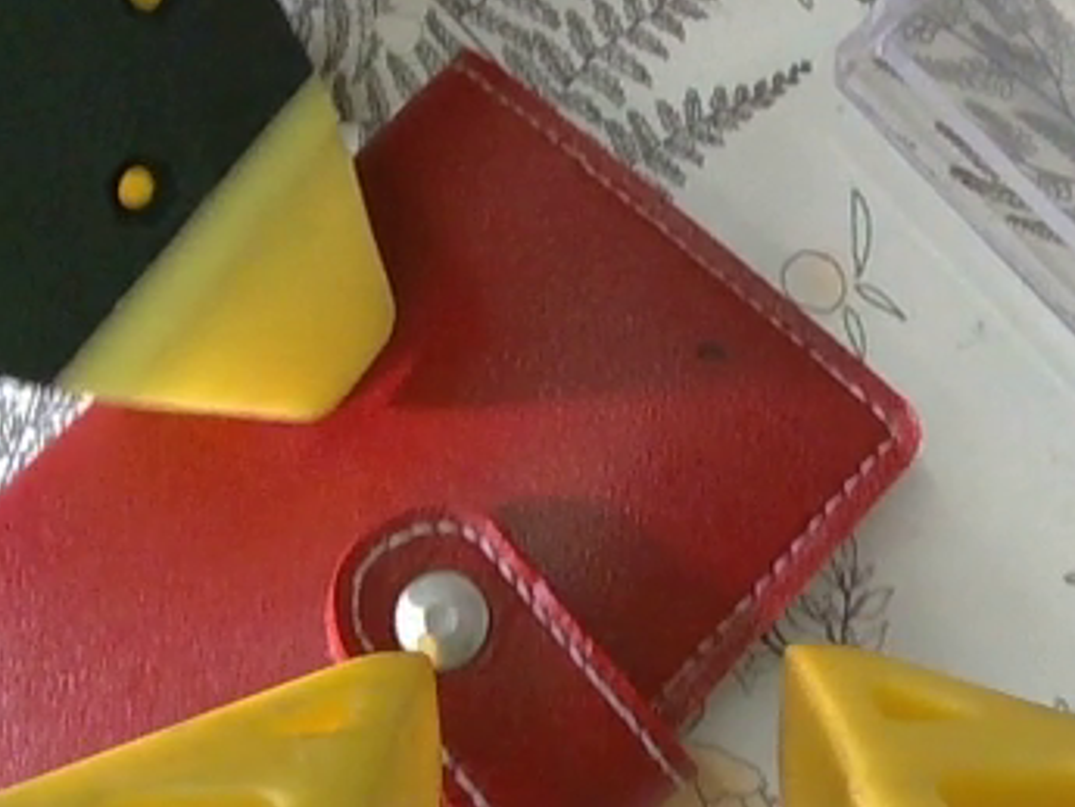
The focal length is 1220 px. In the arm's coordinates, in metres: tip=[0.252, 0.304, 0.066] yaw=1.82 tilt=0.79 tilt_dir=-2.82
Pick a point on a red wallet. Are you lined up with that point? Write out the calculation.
Red wallet: pixel (602, 425)
Where the gripper would land if it went straight down: (631, 704)
Gap right in the image ≈ -0.002 m
Gap up in the image ≈ 0.028 m
Image right, in the arm's axes = (cos(yaw), sin(yaw)) = (cos(1.82), sin(1.82)) = (-0.247, 0.969)
Image up, in the arm's axes = (-sin(yaw), cos(yaw)) = (-0.969, -0.247)
Move = gap right × image right + gap up × image up = -0.002 × (-0.247, 0.969) + 0.028 × (-0.969, -0.247) = (-0.027, -0.009) m
New position = tip + move = (0.252, 0.304) + (-0.027, -0.009) = (0.225, 0.295) m
Distance to move = √((-0.027)² + (-0.009)²) = 0.028 m
Lined up (within 0.02 m)? 0.028 ≥ 0.02, so no
